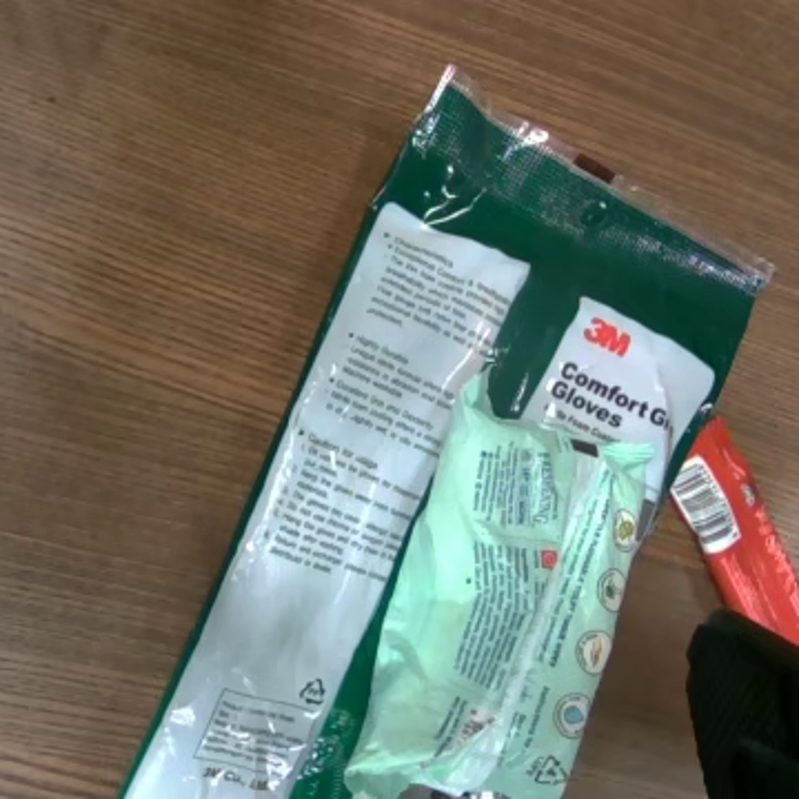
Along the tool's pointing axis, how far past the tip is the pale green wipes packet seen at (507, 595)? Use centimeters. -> About 8.5 cm along the axis.
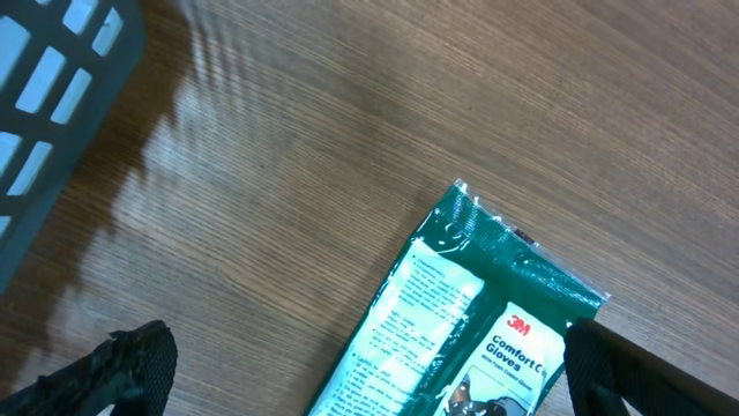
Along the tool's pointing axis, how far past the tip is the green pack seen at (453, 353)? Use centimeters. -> About 10.0 cm along the axis.
